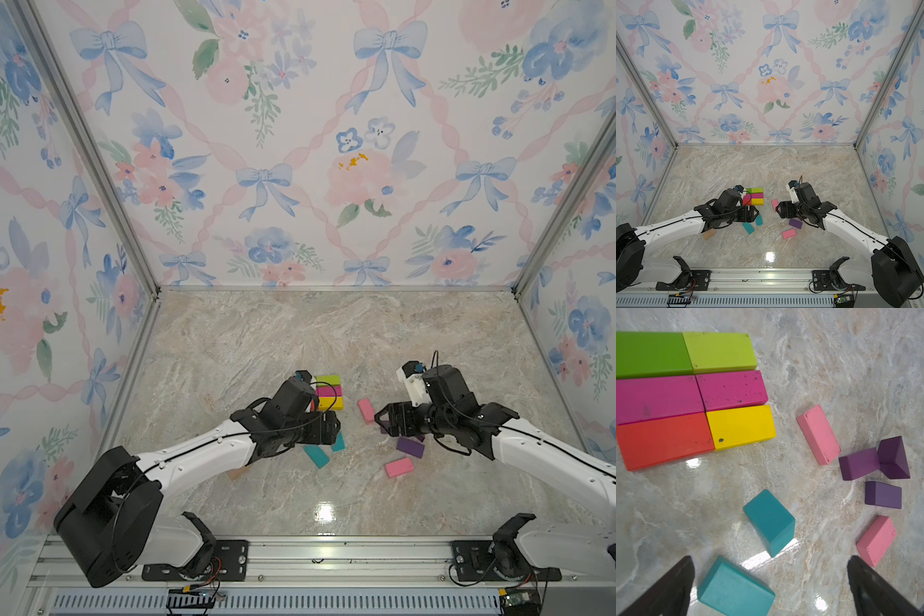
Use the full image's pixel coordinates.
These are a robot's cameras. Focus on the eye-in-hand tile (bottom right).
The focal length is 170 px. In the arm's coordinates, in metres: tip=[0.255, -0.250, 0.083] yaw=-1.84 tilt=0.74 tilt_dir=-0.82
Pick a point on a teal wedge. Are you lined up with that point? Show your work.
Teal wedge: at (769, 521)
Where the gripper would land if lowered straight down: (738, 533)
Offset right in the image ≈ 0.023 m
Offset up in the image ≈ 0.011 m
Image right, in the arm's axes = (cos(yaw), sin(yaw)) = (cos(-1.84), sin(-1.84)) = (-0.266, -0.964)
Image up, in the arm's axes = (-sin(yaw), cos(yaw)) = (0.964, -0.266)
Move = offset right × image right + offset up × image up = 0.023 × (-0.266, -0.964) + 0.011 × (0.964, -0.266) = (0.004, -0.025) m
Goal = tip + move = (0.255, -0.250) + (0.004, -0.025) = (0.259, -0.275) m
Length of the move = √(0.004² + (-0.025)²) = 0.025 m
Lined up (within 0.02 m)? 0.025 ≥ 0.02, so no
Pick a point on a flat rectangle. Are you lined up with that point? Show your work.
Flat rectangle: at (689, 396)
Where the gripper would land if lowered straight down: (738, 533)
Offset right in the image ≈ -0.047 m
Offset up in the image ≈ 0.105 m
Image right, in the arm's axes = (cos(yaw), sin(yaw)) = (cos(-1.84), sin(-1.84)) = (-0.266, -0.964)
Image up, in the arm's axes = (-sin(yaw), cos(yaw)) = (0.964, -0.266)
Move = offset right × image right + offset up × image up = -0.047 × (-0.266, -0.964) + 0.105 × (0.964, -0.266) = (0.114, 0.017) m
Goal = tip + move = (0.255, -0.250) + (0.114, 0.017) = (0.369, -0.233) m
Length of the move = √(0.114² + 0.017²) = 0.115 m
Lined up (within 0.02 m)? 0.115 ≥ 0.02, so no
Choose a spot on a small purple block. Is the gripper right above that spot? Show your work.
Small purple block: at (882, 494)
Where the gripper would land if lowered straight down: (738, 533)
Offset right in the image ≈ 0.191 m
Offset up in the image ≈ 0.031 m
Image right, in the arm's axes = (cos(yaw), sin(yaw)) = (cos(-1.84), sin(-1.84)) = (-0.266, -0.964)
Image up, in the arm's axes = (-sin(yaw), cos(yaw)) = (0.964, -0.266)
Move = offset right × image right + offset up × image up = 0.191 × (-0.266, -0.964) + 0.031 × (0.964, -0.266) = (-0.021, -0.192) m
Goal = tip + move = (0.255, -0.250) + (-0.021, -0.192) = (0.234, -0.442) m
Length of the move = √((-0.021)² + (-0.192)²) = 0.193 m
Lined up (within 0.02 m)? 0.193 ≥ 0.02, so no
